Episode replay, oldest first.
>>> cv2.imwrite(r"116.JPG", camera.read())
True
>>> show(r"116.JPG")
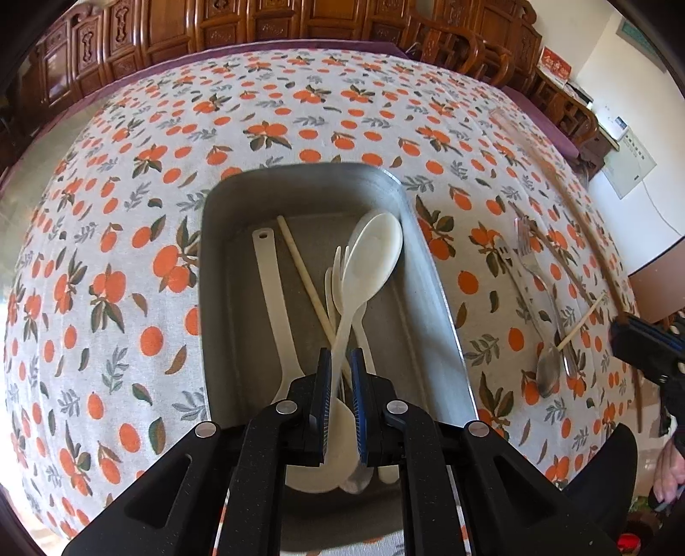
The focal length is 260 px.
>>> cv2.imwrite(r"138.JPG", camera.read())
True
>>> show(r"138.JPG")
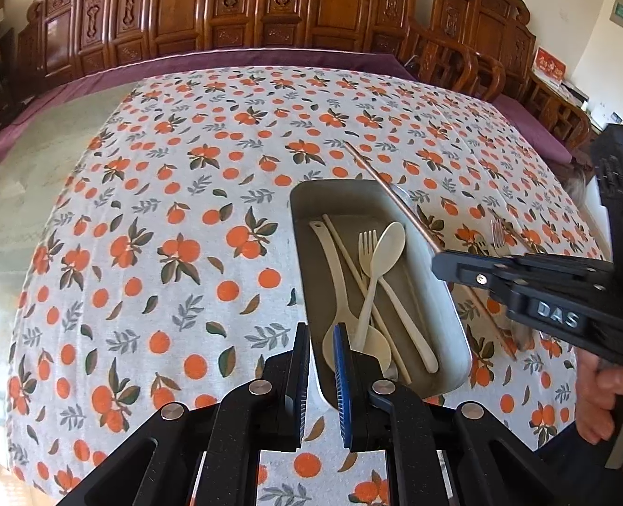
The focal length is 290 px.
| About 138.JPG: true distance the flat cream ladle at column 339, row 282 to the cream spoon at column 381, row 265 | 0.053 metres |
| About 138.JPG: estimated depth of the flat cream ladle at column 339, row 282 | 0.248 metres |
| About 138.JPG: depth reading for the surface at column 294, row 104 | 0.462 metres |
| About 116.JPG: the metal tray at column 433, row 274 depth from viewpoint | 0.135 metres |
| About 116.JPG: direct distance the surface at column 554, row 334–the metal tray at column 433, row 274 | 0.181 metres |
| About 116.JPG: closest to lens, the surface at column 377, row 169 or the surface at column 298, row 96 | the surface at column 377, row 169 |
